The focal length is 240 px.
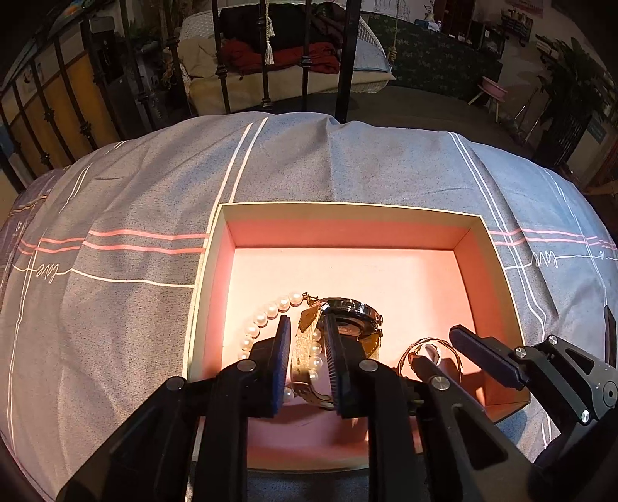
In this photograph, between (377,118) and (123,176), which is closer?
(123,176)

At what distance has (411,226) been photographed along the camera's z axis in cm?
16.3

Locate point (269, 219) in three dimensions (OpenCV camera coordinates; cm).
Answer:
(-2.6, -2.7, 15.5)

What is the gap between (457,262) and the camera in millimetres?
183

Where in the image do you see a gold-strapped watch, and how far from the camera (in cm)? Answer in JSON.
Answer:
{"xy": [353, 319], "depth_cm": 12.4}

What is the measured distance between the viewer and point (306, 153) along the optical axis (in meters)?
0.235

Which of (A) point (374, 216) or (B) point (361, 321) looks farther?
(A) point (374, 216)

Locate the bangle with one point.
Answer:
(429, 350)

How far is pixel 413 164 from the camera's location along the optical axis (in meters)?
0.241

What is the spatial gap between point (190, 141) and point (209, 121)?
51 mm

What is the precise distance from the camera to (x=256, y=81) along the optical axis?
0.807 m

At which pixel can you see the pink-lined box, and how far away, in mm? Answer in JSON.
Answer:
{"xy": [348, 228], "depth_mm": 165}

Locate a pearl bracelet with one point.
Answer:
[267,315]

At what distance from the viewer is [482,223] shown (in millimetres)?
146

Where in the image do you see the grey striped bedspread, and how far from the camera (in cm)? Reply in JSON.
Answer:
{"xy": [128, 193], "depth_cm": 19.3}

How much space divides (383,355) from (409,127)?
156.2 centimetres

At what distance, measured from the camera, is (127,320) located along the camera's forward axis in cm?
13.8

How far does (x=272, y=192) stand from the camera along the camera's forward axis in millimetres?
209

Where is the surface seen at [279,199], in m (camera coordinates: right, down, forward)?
(-0.025, -0.054, 0.205)

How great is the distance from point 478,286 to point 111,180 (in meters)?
0.408

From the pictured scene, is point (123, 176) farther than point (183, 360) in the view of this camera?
Yes

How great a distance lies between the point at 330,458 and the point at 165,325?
142 mm
